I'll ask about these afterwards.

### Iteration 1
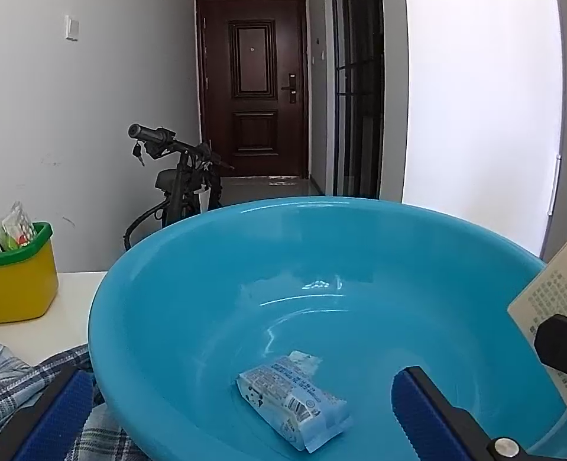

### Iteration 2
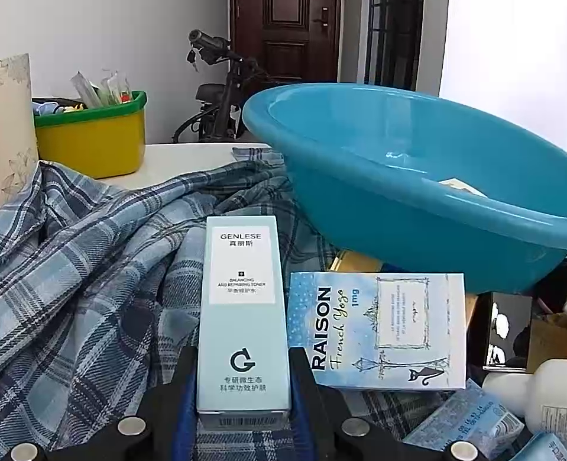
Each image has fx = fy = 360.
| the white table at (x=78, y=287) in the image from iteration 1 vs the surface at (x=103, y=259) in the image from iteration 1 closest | white table at (x=78, y=287) in the image from iteration 1 |
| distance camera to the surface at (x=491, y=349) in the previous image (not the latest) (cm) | 26.2 |
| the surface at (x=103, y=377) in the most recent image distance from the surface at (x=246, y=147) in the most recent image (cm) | 41.2 |
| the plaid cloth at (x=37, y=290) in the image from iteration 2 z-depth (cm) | 15.5 |
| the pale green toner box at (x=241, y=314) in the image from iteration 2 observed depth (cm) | 11.4 |
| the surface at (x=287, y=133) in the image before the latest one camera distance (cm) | 396.9 |
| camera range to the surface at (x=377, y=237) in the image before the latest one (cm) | 37.1 |
